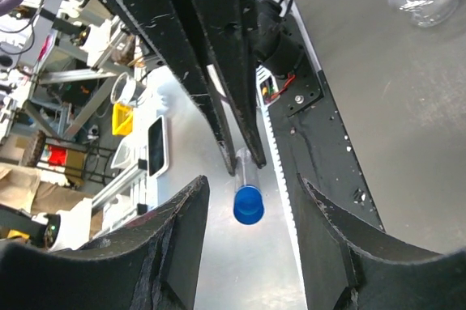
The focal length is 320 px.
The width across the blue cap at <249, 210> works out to 0.012 metres.
